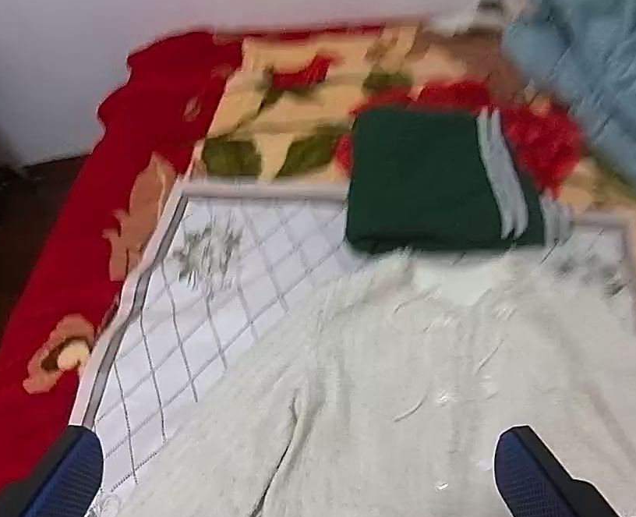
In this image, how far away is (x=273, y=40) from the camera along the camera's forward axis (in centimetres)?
116.3

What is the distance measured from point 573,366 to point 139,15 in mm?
1381

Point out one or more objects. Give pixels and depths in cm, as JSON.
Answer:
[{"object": "white knitted cardigan", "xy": [418, 431], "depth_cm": 53.8}, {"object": "white diamond-pattern cloth", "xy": [215, 322], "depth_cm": 67.9}]

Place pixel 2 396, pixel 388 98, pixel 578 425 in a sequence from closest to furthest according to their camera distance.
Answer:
pixel 578 425 → pixel 2 396 → pixel 388 98

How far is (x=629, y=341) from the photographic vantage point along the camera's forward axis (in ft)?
1.790

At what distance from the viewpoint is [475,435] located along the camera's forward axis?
522mm

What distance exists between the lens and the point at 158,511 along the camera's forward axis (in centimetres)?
51.2

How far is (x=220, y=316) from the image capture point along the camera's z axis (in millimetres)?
684

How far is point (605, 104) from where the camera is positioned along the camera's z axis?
74.4 centimetres

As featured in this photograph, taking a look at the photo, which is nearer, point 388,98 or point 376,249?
point 376,249

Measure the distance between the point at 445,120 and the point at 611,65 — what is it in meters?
0.363

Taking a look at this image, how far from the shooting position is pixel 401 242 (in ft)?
2.231

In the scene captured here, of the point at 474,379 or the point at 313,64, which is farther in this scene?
the point at 313,64

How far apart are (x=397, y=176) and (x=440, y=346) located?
26.4cm

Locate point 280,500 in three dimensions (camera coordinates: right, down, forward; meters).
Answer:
(-0.041, 0.283, 0.511)

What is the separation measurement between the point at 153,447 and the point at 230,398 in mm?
125

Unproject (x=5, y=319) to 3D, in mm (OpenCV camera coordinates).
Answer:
(-1018, 184, 1311)

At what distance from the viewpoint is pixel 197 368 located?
63.5 centimetres
